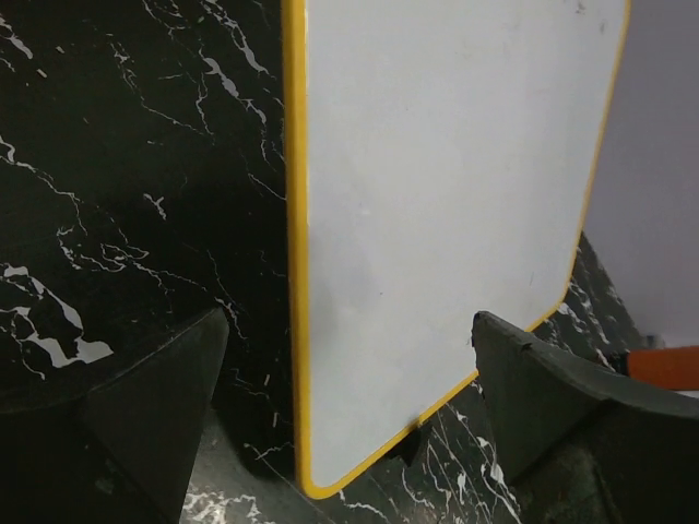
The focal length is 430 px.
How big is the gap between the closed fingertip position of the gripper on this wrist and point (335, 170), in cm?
5.6

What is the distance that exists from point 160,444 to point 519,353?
0.295ft

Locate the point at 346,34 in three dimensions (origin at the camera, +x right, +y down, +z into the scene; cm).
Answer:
(-0.1, -7.9, 14.5)

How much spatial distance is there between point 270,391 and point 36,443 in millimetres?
182

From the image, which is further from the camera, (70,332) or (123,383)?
(70,332)

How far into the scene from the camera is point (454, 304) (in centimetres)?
26.2

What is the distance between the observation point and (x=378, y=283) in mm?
198

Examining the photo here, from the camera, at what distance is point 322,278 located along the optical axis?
170 millimetres

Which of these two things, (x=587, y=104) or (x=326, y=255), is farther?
(x=587, y=104)

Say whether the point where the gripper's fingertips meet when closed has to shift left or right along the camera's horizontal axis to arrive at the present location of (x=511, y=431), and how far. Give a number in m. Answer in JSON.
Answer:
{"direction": "right", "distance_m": 0.044}

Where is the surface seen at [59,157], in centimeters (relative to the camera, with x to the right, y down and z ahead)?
(-13.8, -5.1, 19.9)

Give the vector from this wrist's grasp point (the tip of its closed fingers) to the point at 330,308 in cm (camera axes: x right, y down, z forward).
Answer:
(-0.7, -0.2, 2.9)

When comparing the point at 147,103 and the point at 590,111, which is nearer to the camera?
the point at 147,103

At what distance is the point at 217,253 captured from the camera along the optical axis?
0.784ft

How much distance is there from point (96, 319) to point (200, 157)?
107 mm

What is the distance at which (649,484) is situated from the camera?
0.060 m

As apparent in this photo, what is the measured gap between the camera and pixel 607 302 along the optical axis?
0.621 meters

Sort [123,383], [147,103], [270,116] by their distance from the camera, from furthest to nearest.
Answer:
1. [270,116]
2. [147,103]
3. [123,383]

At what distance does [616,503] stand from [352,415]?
0.500ft

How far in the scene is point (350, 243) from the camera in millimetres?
176

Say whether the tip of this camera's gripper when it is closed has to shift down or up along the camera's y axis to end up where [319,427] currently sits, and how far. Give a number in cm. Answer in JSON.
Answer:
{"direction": "down", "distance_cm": 5.5}

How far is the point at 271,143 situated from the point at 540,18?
0.178 m

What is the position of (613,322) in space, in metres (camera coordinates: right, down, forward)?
(0.381, 0.082, 0.613)

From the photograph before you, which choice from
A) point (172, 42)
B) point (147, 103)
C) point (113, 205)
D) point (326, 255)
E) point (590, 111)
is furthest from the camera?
point (590, 111)

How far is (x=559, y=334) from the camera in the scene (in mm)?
490

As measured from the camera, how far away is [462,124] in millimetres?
214

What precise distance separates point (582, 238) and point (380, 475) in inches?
20.07
